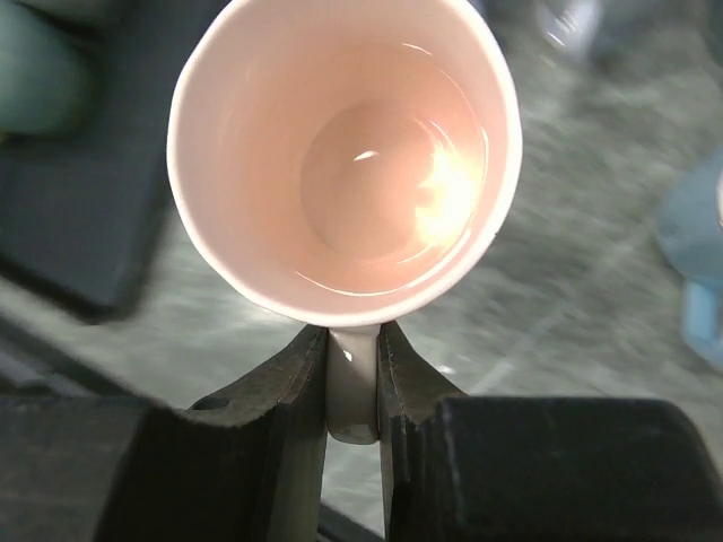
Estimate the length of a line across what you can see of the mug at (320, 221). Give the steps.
True size ≈ 7.9 cm
Opposite edges: (183, 221), (502, 221)
Size in pixels = 502 − 183 = 319 px
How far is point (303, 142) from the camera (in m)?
0.168
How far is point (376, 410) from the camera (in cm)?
12.8
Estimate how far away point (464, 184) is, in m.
0.144
